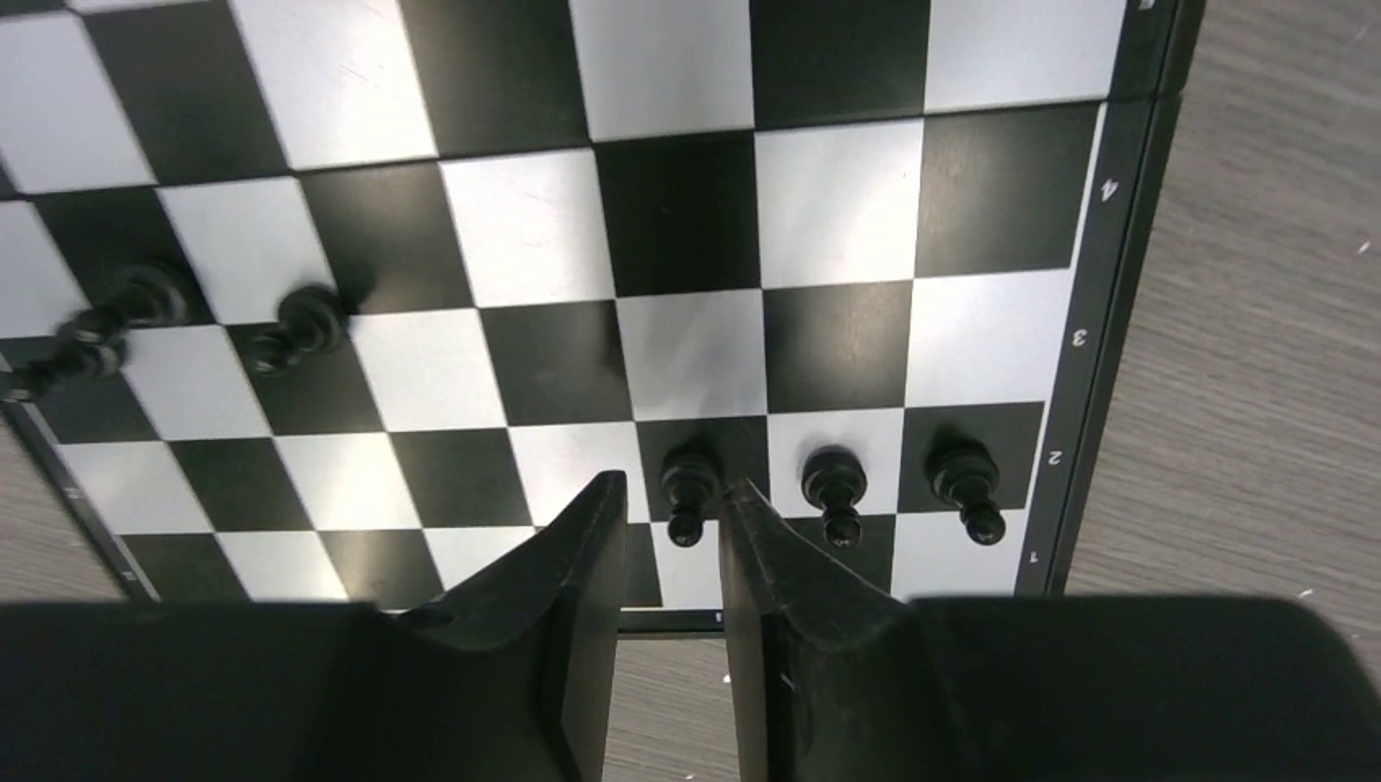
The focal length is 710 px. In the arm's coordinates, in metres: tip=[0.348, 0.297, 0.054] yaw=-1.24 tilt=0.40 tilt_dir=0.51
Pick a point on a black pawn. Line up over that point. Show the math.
Black pawn: at (688, 489)
Where the gripper would land: (676, 430)
Error right in the picture: about 0.003 m
Error up in the picture: about -0.014 m
Picture right, in the arm's axes = (cos(yaw), sin(yaw)) = (cos(-1.24), sin(-1.24)) = (0.325, -0.946)
Picture up, in the arm's axes = (-sin(yaw), cos(yaw)) = (0.946, 0.325)
Move = error right * picture right + error up * picture up = 0.003 * (0.325, -0.946) + (-0.014) * (0.946, 0.325) = (-0.012, -0.007) m
Goal = tip + move = (0.348, 0.297) + (-0.012, -0.007) = (0.336, 0.290) m
Distance to move = sqrt((-0.012)^2 + (-0.007)^2) = 0.014 m
Lined up before the move (within 0.02 m)? 0.014 < 0.02, so yes
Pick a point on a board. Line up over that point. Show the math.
Board: at (652, 210)
Where the gripper would land: (676, 430)
Error right in the picture: about -0.005 m
Error up in the picture: about 0.053 m
Picture right, in the arm's axes = (cos(yaw), sin(yaw)) = (cos(-1.24), sin(-1.24)) = (0.325, -0.946)
Picture up, in the arm's axes = (-sin(yaw), cos(yaw)) = (0.946, 0.325)
Move = error right * picture right + error up * picture up = -0.005 * (0.325, -0.946) + 0.053 * (0.946, 0.325) = (0.049, 0.022) m
Goal = tip + move = (0.348, 0.297) + (0.049, 0.022) = (0.397, 0.319) m
Distance to move = sqrt(0.049^2 + 0.022^2) = 0.054 m
Lined up before the move (within 0.02 m)? 0.054 >= 0.02, so no
